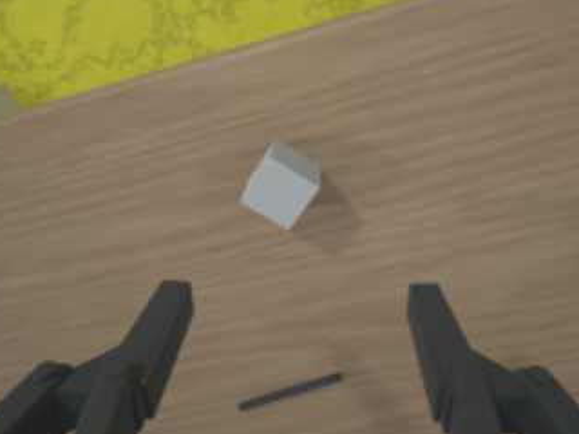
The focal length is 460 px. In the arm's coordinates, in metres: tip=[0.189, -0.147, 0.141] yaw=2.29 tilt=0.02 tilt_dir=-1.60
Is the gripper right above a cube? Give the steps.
Cube: at (283, 185)
Going straight down, the gripper lands at: (308, 206)
Error right in the picture ≈ -0.009 m
Error up in the picture ≈ 0.019 m
Picture right, in the arm's axes = (cos(yaw), sin(yaw)) = (cos(2.29), sin(2.29)) = (-0.659, 0.752)
Picture up, in the arm's axes = (-sin(yaw), cos(yaw)) = (-0.752, -0.659)
Move = error right × picture right + error up × picture up = -0.009 × (-0.659, 0.752) + 0.019 × (-0.752, -0.659) = (-0.008, -0.019) m
New position = tip + move = (0.189, -0.147) + (-0.008, -0.019) = (0.181, -0.166) m
Length of the move = √((-0.008)² + (-0.019)²) = 0.021 m
Lined up (within 0.02 m)? 0.021 ≥ 0.02, so no
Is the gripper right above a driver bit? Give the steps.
Driver bit: at (290, 391)
Going straight down, the gripper lands at: (308, 206)
Error right in the picture ≈ -0.009 m
Error up in the picture ≈ -0.100 m
Picture right, in the arm's axes = (cos(yaw), sin(yaw)) = (cos(2.29), sin(2.29)) = (-0.659, 0.752)
Picture up, in the arm's axes = (-sin(yaw), cos(yaw)) = (-0.752, -0.659)
Move = error right × picture right + error up × picture up = -0.009 × (-0.659, 0.752) + (-0.100) × (-0.752, -0.659) = (0.081, 0.059) m
New position = tip + move = (0.189, -0.147) + (0.081, 0.059) = (0.270, -0.088) m
Length of the move = √(0.081² + 0.059²) = 0.100 m
Lined up (within 0.02 m)? 0.100 ≥ 0.02, so no
